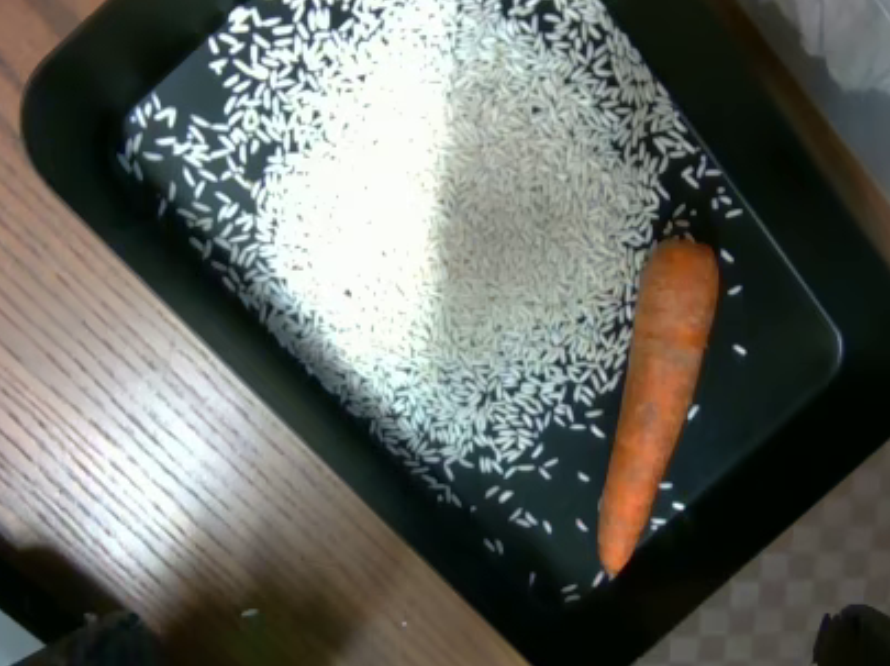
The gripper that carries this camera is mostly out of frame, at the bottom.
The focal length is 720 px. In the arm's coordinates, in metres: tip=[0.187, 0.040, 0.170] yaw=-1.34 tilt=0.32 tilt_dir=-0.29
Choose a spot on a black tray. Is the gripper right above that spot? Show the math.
Black tray: at (807, 403)
Going straight down, the gripper lands at: (404, 398)
Gap right in the picture ≈ 0.164 m
Gap up in the picture ≈ -0.005 m
Picture right, in the arm's axes = (cos(yaw), sin(yaw)) = (cos(-1.34), sin(-1.34)) = (0.229, -0.973)
Picture up, in the arm's axes = (-sin(yaw), cos(yaw)) = (0.973, 0.229)
Move = gap right · picture right + gap up · picture up = 0.164 · (0.229, -0.973) + (-0.005) · (0.973, 0.229) = (0.033, -0.161) m
New position = tip + move = (0.187, 0.040) + (0.033, -0.161) = (0.220, -0.121) m
Length of the move = √(0.033² + (-0.161)²) = 0.164 m
Lined up (within 0.02 m)? 0.164 ≥ 0.02, so no
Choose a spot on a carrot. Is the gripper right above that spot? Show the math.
Carrot: at (680, 286)
Going straight down, the gripper lands at: (404, 398)
Gap right in the picture ≈ 0.095 m
Gap up in the picture ≈ 0.042 m
Picture right, in the arm's axes = (cos(yaw), sin(yaw)) = (cos(-1.34), sin(-1.34)) = (0.229, -0.973)
Picture up, in the arm's axes = (-sin(yaw), cos(yaw)) = (0.973, 0.229)
Move = gap right · picture right + gap up · picture up = 0.095 · (0.229, -0.973) + 0.042 · (0.973, 0.229) = (0.063, -0.083) m
New position = tip + move = (0.187, 0.040) + (0.063, -0.083) = (0.250, -0.043) m
Length of the move = √(0.063² + (-0.083)²) = 0.104 m
Lined up (within 0.02 m)? 0.104 ≥ 0.02, so no
